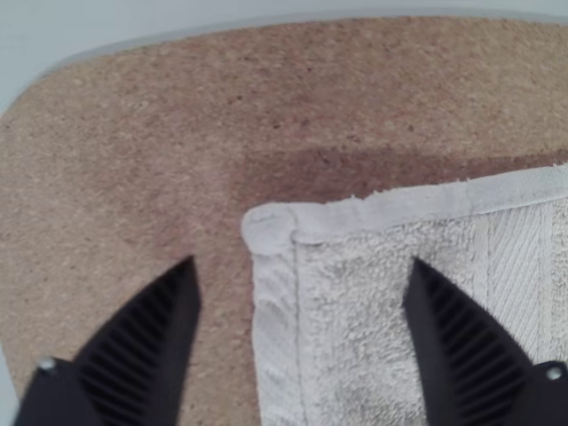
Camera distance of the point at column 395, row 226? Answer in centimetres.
12.5 cm

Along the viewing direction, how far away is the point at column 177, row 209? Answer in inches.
4.9 in

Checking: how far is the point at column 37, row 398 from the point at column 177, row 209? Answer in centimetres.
6.6 cm

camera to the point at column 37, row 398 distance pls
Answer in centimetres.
7.1 cm

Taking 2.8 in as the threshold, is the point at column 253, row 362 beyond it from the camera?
yes

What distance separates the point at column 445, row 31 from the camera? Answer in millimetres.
121 mm

